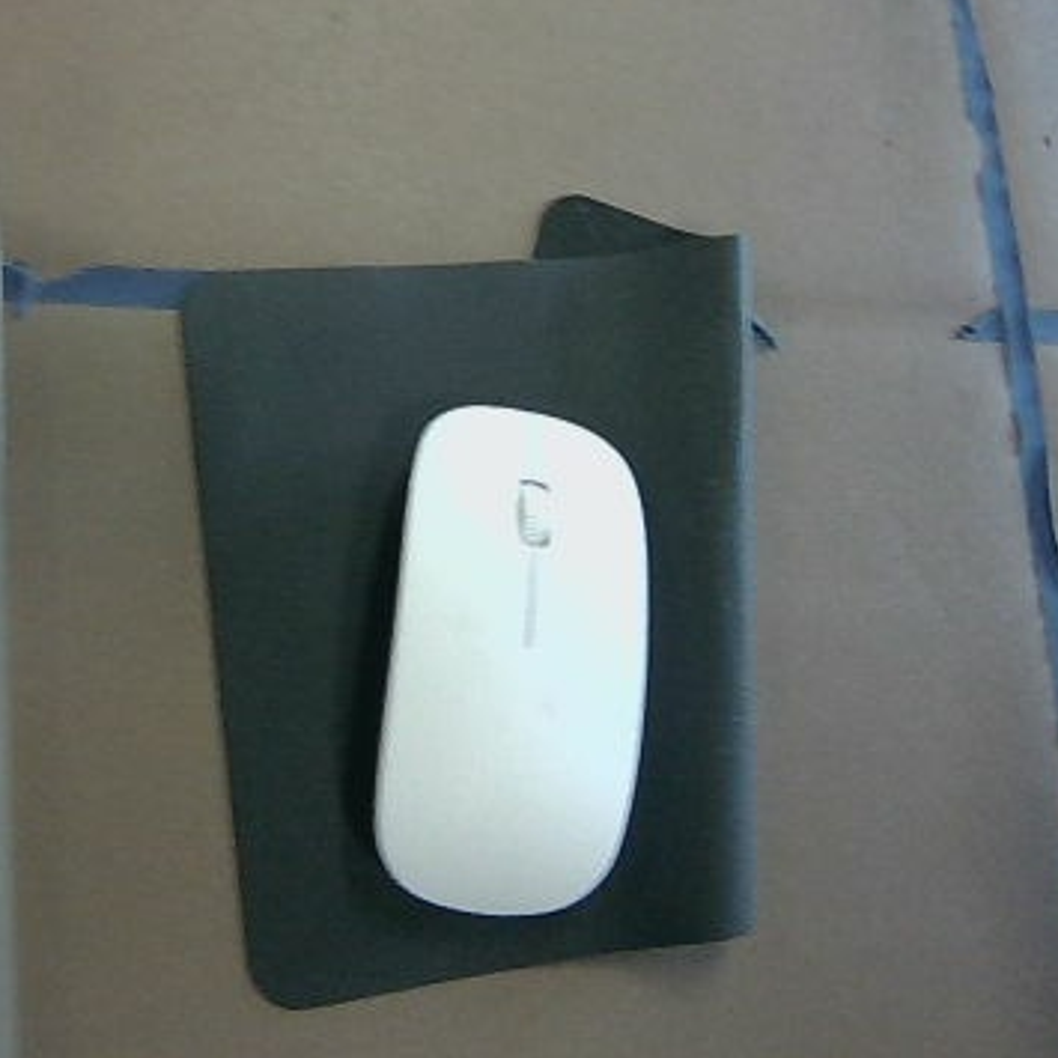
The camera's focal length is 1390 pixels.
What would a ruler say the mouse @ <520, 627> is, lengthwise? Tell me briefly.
I'd say 4.4 in.
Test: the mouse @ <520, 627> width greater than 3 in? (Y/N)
N
